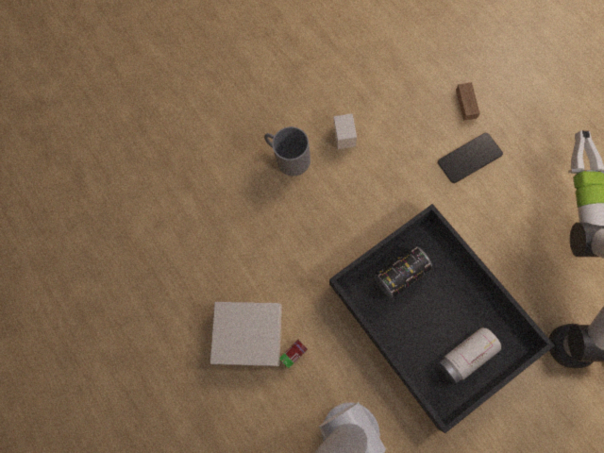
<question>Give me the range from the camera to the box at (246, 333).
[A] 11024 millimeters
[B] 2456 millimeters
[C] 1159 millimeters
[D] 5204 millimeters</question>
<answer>[C] 1159 millimeters</answer>
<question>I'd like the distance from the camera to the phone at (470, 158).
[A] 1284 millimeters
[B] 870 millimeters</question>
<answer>[A] 1284 millimeters</answer>
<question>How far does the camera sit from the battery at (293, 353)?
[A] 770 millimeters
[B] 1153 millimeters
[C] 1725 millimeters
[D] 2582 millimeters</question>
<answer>[B] 1153 millimeters</answer>
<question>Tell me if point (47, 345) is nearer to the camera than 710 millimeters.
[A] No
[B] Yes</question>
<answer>[A] No</answer>
